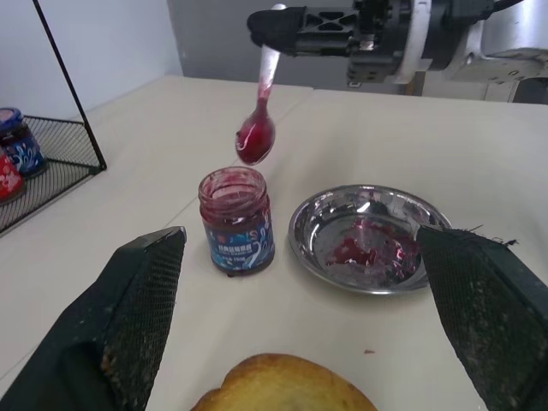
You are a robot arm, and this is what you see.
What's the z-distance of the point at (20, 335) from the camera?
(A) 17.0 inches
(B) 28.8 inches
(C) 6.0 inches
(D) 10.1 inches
D
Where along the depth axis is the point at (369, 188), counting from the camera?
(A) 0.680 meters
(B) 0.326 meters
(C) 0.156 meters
B
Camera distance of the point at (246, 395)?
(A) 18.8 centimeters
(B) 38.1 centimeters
A
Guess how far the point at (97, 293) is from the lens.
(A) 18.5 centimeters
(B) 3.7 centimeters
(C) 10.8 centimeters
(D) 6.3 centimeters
D
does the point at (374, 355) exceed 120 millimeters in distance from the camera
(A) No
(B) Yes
B
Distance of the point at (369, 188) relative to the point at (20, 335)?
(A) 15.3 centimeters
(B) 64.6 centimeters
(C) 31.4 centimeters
C
